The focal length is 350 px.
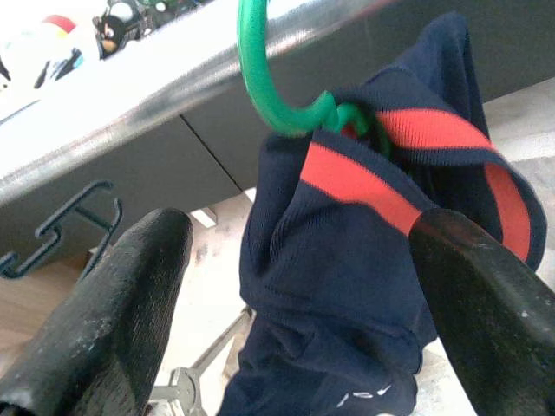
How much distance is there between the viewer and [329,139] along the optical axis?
0.107 m

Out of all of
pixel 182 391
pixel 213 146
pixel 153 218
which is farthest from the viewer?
pixel 213 146

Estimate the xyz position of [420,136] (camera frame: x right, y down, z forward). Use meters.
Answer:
(0.049, -0.025, 0.120)

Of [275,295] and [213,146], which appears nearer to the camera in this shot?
[275,295]

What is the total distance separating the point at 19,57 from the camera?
0.813 m

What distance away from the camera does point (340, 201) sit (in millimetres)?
116

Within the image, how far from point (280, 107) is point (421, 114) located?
0.178 ft

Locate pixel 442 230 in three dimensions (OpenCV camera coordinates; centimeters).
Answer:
(4.0, 0.5, 8.4)

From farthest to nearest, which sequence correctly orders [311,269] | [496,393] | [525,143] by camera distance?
[525,143] > [311,269] > [496,393]

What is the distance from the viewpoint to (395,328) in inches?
6.17

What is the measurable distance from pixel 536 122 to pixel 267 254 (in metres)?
1.039

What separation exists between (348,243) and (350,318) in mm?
33

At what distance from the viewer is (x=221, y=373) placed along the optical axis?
87.3cm

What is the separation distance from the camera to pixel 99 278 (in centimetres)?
6.4

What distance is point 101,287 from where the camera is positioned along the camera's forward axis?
6.2 centimetres

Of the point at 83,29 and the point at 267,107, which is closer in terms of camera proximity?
the point at 267,107

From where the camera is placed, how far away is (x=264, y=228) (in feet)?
0.382

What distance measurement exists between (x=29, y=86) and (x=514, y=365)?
0.879 m

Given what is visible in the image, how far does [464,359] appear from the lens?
2.95 inches

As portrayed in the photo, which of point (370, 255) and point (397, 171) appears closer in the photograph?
point (397, 171)

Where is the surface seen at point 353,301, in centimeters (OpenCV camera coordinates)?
(2.9, 3.6, 13.6)

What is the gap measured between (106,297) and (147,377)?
0.020 m

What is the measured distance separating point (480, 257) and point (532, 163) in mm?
965
